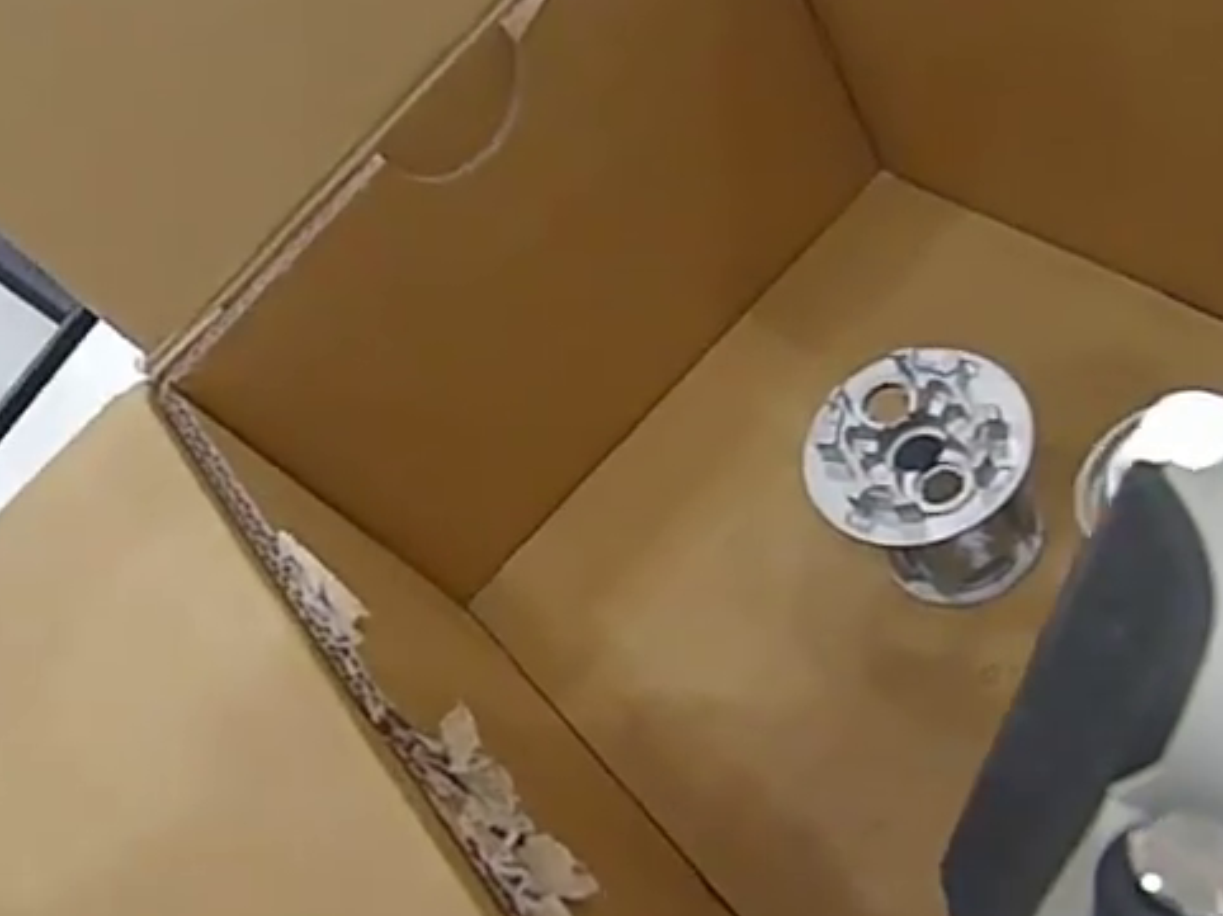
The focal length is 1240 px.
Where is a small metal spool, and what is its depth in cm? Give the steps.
Pixel: (919, 458)
Edges: (808, 490), (1028, 469)
Size in the image = √((1028 - 808)² + (490 - 469)²) = 221 px
Actual size ≈ 5.6 cm
Depth = focal length · actual size / size in the image = 1240 · 5.6 / 221 = 31.4 cm
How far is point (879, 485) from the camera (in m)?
0.32
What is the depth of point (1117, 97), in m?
0.31
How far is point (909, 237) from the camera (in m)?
0.42
